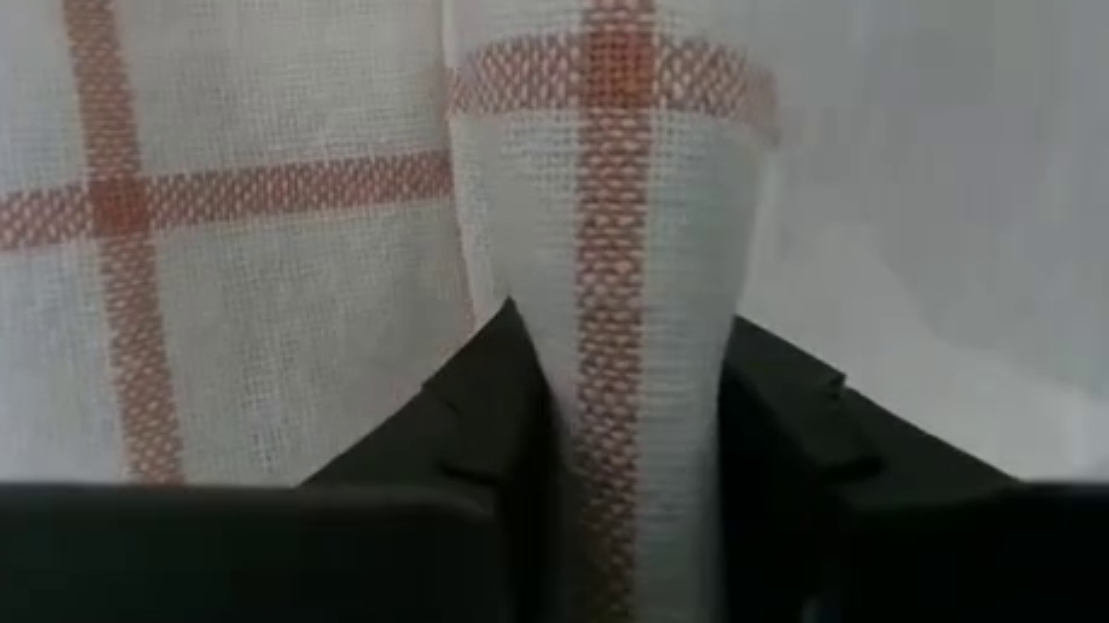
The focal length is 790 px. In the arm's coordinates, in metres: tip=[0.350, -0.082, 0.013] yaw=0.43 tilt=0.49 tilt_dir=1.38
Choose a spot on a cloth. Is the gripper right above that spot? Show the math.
Cloth: at (329, 8)
Spot straight below the gripper: (579, 328)
Error right in the picture: about -0.038 m
Error up in the picture: about 0.046 m
Picture right, in the arm's axes = (cos(yaw), sin(yaw)) = (cos(0.43), sin(0.43)) = (0.909, 0.417)
Picture up, in the arm's axes = (-sin(yaw), cos(yaw)) = (-0.417, 0.909)
Move = error right * picture right + error up * picture up = -0.038 * (0.909, 0.417) + 0.046 * (-0.417, 0.909) = (-0.054, 0.026) m
New position = tip + move = (0.350, -0.082) + (-0.054, 0.026) = (0.296, -0.056) m
Distance to move = sqrt((-0.054)^2 + 0.026^2) = 0.060 m
Lined up (within 0.02 m)? 0.060 >= 0.02, so no
